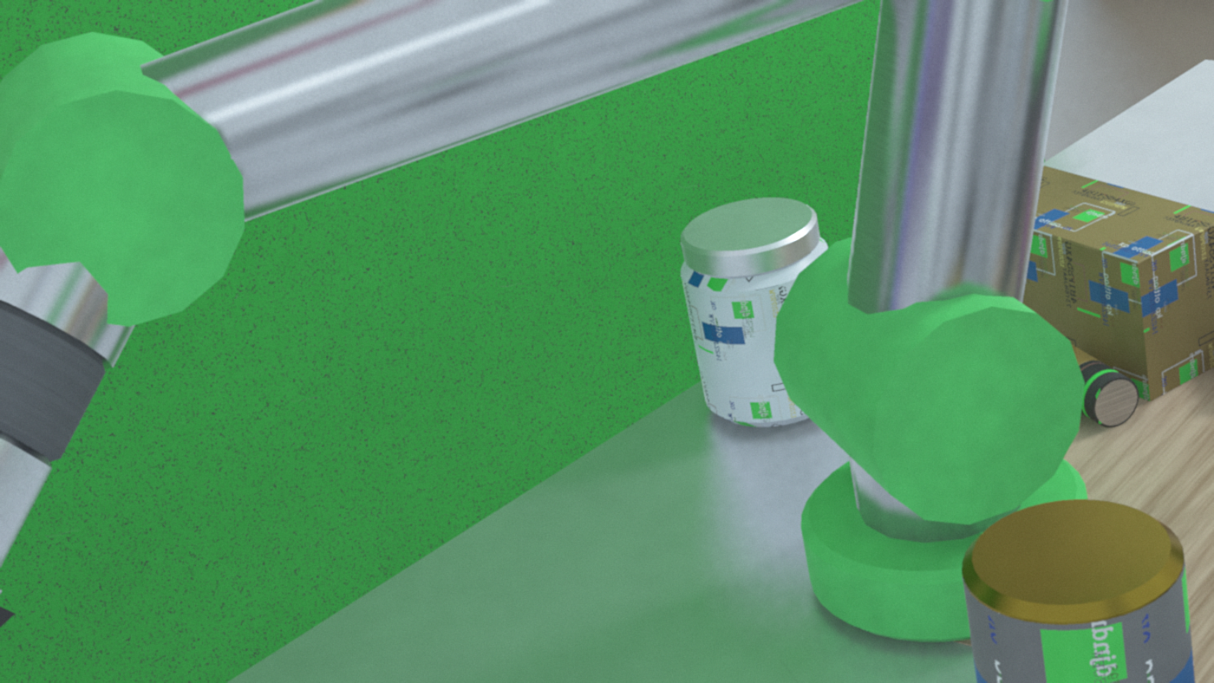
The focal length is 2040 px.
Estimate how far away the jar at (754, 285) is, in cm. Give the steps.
Physical span ≈ 11.7 cm
Opposite edges: (754, 198), (754, 426)
Span in the image = 426 - 198 = 228 px
Depth = focal length * physical span / span in the image = 2040 * 11.7 / 228 = 104.7 cm
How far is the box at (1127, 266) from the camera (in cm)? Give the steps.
Physical span ≈ 9.3 cm
Opposite edges: (1112, 368), (1139, 192)
Span in the image = sqrt((1139 - 1112)^2 + (368 - 192)^2) = 178 px
Depth = focal length * physical span / span in the image = 2040 * 9.3 / 178 = 106.6 cm
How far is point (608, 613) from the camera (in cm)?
91.6
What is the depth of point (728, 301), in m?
1.012
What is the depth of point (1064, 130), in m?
3.528
